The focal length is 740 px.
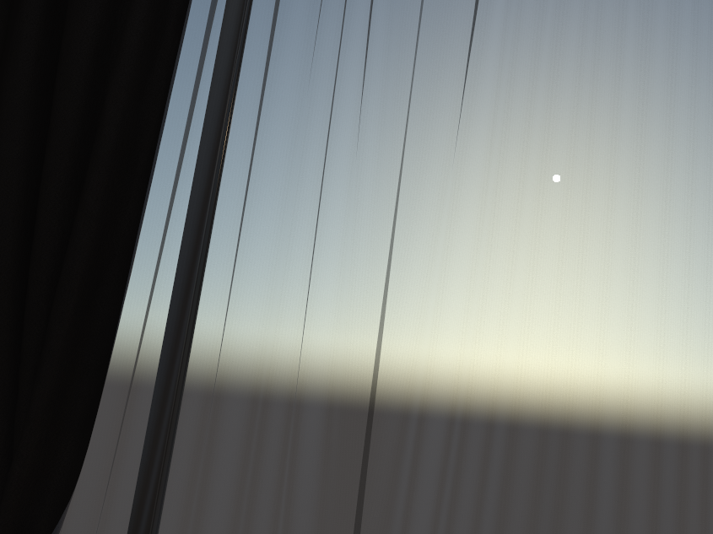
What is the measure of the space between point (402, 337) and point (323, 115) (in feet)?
2.40

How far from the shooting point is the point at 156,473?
216 centimetres

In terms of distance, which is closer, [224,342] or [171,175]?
[224,342]

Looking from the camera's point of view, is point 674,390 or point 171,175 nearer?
point 674,390

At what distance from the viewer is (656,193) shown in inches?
72.6

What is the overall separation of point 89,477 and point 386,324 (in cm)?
98

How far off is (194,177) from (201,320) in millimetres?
443

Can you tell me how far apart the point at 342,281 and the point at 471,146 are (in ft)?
1.73

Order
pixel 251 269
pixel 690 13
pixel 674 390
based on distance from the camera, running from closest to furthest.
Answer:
pixel 674 390
pixel 690 13
pixel 251 269

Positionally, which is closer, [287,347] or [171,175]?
[287,347]

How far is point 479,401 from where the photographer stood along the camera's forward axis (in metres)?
1.89

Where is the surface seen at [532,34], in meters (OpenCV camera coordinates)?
(0.50, -0.67, 2.10)

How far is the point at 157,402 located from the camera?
2.24m

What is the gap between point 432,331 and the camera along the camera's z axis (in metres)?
1.91

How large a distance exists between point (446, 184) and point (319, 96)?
19.2 inches

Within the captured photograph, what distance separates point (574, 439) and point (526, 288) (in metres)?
0.40

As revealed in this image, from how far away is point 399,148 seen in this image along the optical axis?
6.96 feet

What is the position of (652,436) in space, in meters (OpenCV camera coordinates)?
(0.72, 0.42, 1.73)

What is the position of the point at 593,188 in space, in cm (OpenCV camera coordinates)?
(62, -21, 189)

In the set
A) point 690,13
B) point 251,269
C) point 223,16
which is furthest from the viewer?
point 223,16

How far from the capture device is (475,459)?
1871mm

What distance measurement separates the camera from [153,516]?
2.13 m

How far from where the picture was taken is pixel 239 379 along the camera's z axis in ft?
7.02
